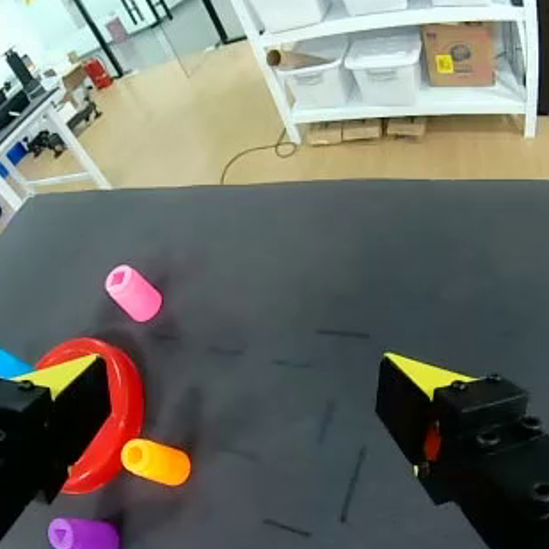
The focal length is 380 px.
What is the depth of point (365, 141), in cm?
158.1
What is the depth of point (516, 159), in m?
1.191
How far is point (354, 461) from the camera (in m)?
0.222
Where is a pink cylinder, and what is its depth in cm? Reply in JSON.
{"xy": [125, 285], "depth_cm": 35.4}
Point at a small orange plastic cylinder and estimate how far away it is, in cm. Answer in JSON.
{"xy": [148, 459], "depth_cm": 22.2}
